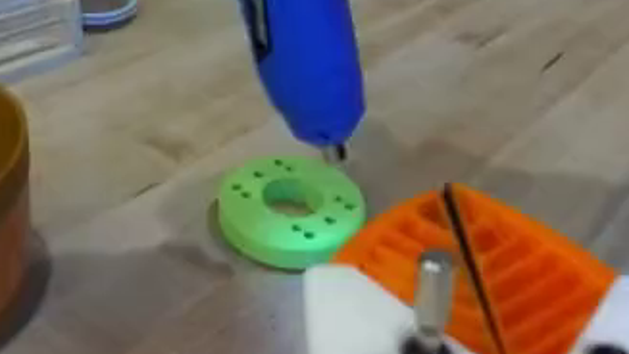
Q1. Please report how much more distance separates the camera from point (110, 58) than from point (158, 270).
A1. About 175 mm

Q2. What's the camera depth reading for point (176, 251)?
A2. About 398 mm

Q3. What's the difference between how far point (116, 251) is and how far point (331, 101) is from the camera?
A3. About 88 mm

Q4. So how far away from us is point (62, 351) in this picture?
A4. About 332 mm

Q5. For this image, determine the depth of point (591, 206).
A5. About 483 mm

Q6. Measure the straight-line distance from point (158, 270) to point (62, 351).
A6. About 70 mm

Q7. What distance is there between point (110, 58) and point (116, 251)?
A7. About 223 mm

